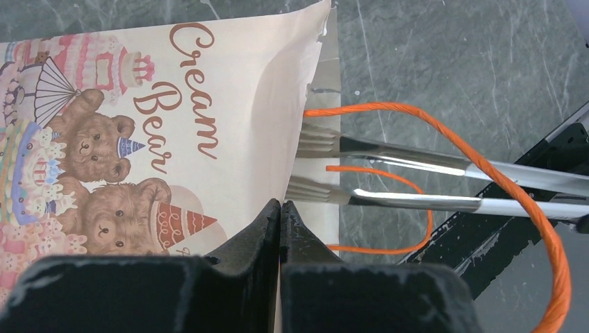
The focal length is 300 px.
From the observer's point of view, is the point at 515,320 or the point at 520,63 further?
the point at 520,63

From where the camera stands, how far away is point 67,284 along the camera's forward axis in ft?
0.11

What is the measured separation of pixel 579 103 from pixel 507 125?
18.4 cm

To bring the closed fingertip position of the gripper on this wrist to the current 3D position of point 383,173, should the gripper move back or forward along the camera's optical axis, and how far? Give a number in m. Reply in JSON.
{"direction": "forward", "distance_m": 0.257}

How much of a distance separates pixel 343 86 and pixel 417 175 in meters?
0.16

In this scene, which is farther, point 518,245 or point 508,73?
point 508,73

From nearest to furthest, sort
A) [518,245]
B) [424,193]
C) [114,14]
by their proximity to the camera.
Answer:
[114,14] → [424,193] → [518,245]

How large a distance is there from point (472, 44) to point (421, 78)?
0.12 metres

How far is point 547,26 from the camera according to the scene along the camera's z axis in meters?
0.53

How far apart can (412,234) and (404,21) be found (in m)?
0.31

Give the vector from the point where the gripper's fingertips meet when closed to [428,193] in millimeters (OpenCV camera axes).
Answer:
(199, 18, 278)

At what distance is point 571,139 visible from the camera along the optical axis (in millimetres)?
490

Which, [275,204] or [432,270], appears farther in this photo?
[275,204]

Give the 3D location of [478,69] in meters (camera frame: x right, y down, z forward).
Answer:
(0.297, -0.160, 0.477)

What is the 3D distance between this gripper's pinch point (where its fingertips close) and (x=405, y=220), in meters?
0.31

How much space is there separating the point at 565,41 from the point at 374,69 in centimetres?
41.1

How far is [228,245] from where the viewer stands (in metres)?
0.09

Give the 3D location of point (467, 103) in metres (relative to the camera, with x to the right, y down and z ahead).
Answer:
(0.270, -0.102, 0.464)

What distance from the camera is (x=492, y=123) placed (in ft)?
1.55

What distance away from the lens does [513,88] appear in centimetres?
49.4

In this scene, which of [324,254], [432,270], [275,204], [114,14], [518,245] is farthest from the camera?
[518,245]

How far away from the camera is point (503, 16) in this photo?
50.5 centimetres

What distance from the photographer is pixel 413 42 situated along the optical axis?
0.45 meters

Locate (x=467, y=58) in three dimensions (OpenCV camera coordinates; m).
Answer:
(0.278, -0.175, 0.474)

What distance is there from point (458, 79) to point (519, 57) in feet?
0.48

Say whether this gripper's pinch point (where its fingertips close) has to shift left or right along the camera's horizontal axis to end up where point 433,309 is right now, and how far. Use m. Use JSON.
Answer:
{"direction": "right", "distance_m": 0.020}

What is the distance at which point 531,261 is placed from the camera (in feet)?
1.52
